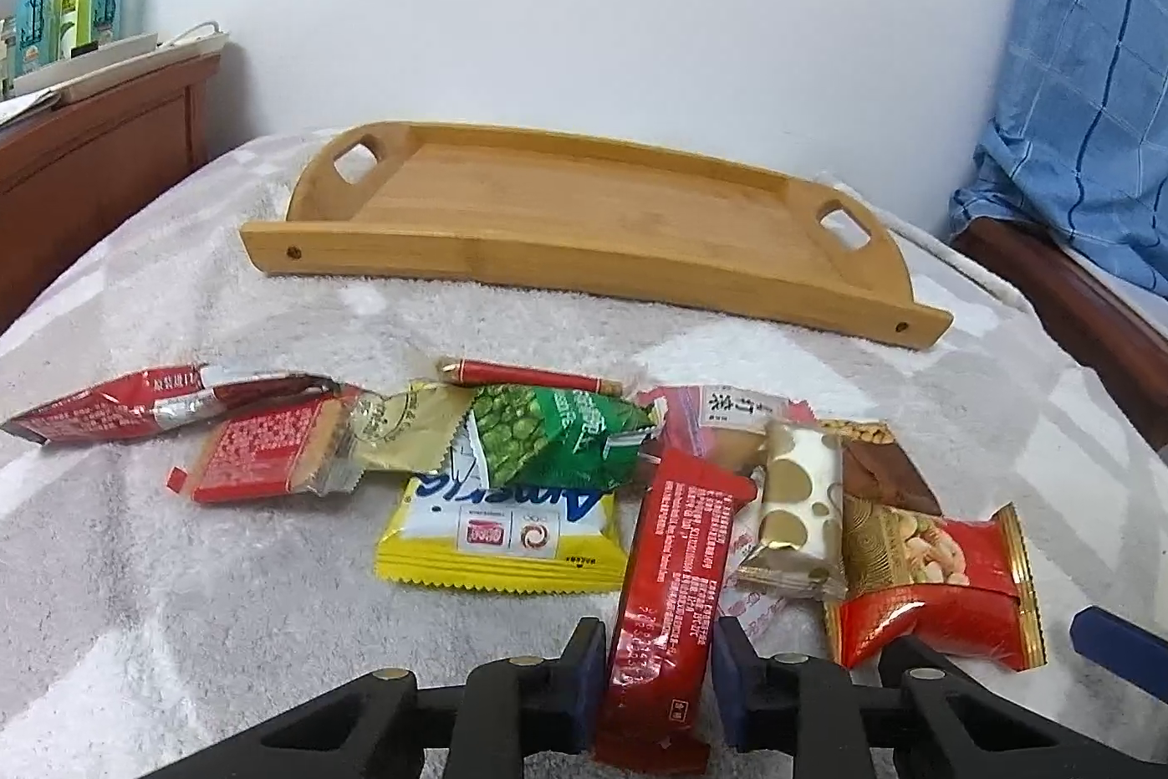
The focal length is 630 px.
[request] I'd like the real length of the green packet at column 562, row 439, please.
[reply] approximately 2.0 inches
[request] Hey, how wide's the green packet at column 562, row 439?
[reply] approximately 1.2 inches
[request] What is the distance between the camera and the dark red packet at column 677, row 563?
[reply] approximately 6.6 inches
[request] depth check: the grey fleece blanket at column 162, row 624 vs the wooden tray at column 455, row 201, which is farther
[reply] the wooden tray
